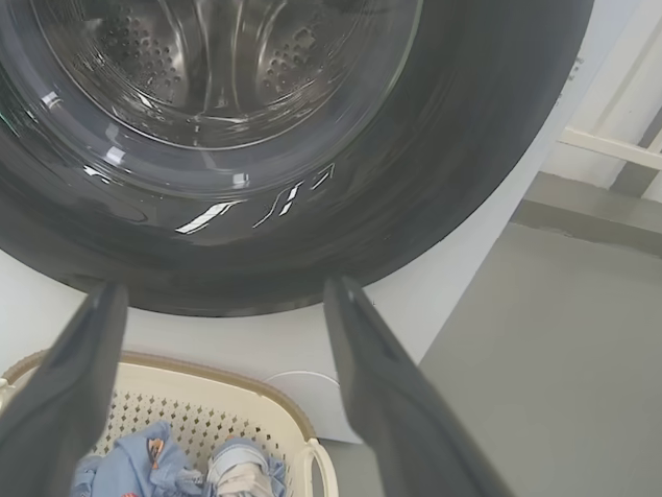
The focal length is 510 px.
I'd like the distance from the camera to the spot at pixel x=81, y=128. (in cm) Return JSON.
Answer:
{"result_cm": 37.1}
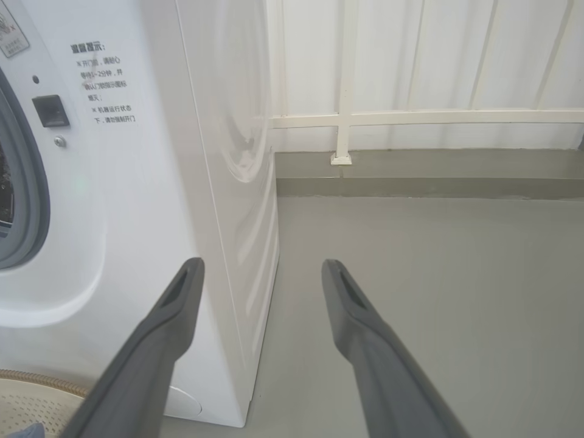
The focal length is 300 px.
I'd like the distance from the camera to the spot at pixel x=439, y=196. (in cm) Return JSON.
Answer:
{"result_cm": 96.2}
